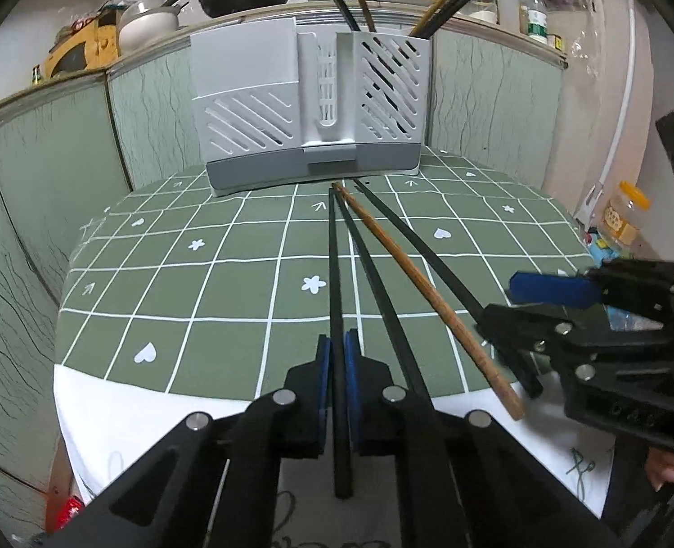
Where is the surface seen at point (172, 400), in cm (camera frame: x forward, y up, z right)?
(10.6, -6.1, -7.9)

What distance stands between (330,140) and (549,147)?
2.542 ft

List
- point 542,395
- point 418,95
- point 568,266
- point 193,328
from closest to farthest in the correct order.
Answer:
1. point 542,395
2. point 193,328
3. point 568,266
4. point 418,95

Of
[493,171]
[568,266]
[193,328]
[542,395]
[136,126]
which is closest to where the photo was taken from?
[542,395]

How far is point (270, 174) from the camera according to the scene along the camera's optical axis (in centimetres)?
26.5

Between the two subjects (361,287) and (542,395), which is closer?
(542,395)

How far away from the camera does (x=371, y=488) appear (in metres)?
0.08

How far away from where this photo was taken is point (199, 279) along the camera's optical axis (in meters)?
0.17

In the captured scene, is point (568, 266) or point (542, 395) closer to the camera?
point (542, 395)

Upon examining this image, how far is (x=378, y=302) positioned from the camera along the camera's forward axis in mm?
152

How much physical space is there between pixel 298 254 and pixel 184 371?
0.10m

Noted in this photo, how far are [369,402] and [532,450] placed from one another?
8.9 centimetres

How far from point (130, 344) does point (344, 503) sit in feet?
0.47

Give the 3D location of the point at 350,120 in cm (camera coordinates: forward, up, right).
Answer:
(25.0, 15.6, 1.4)

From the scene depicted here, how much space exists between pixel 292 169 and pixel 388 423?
0.26m

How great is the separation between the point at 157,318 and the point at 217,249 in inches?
2.77

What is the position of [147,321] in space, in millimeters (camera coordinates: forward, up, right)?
(142, -29, -118)

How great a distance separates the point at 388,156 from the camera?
0.916ft

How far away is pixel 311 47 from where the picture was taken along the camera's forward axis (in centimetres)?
19.1

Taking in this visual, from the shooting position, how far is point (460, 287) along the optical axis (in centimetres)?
15.8

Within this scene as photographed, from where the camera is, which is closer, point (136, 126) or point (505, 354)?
point (505, 354)

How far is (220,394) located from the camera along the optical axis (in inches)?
4.40

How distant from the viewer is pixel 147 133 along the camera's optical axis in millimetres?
577
